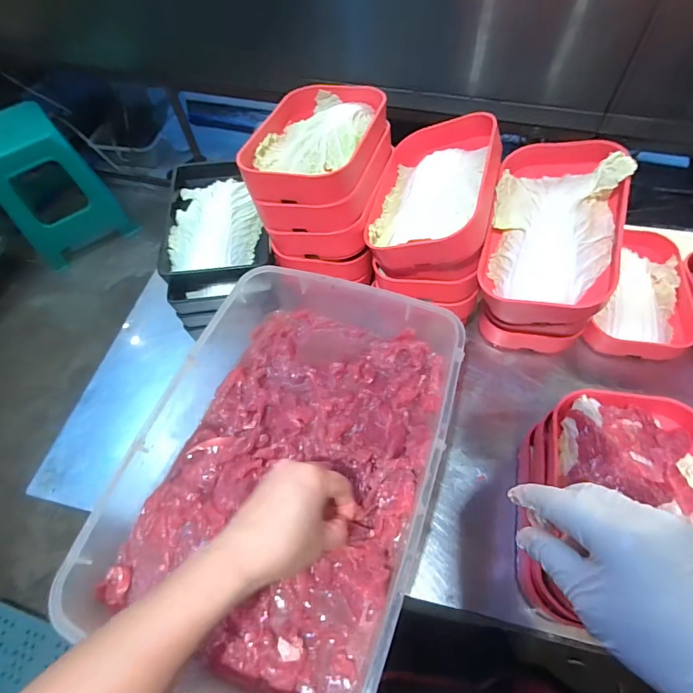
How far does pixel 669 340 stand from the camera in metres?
0.509

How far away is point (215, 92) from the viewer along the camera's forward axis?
1.950 meters

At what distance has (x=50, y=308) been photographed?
1.578 m

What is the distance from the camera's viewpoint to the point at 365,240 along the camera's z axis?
448 millimetres

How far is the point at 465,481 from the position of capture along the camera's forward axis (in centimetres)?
45.7

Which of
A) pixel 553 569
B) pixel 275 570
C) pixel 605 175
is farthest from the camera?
pixel 605 175

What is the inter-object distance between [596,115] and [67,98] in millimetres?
1971

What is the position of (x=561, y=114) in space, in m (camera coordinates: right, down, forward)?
(0.545, -0.588, 1.066)

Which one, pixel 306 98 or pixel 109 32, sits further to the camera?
pixel 109 32

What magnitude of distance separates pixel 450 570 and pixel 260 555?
226 millimetres

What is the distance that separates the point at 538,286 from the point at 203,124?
2.093m

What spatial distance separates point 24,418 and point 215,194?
1344 mm

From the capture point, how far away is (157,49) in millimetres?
1722

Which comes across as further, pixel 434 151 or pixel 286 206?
pixel 434 151

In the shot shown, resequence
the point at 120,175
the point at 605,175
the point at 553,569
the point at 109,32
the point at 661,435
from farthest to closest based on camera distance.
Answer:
the point at 120,175, the point at 109,32, the point at 605,175, the point at 661,435, the point at 553,569

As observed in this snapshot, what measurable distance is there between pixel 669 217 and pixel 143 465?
1.573 meters

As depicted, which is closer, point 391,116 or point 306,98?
point 306,98

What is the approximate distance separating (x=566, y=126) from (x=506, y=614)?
1129 mm

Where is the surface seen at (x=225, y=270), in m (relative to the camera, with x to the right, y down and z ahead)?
(-0.146, -0.092, 0.504)

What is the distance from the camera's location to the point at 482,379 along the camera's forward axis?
519 millimetres

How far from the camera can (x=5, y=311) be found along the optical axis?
1.545m

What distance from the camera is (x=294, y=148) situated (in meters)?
0.445

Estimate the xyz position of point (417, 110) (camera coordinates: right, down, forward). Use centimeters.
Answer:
(21.6, -72.0, 128.6)
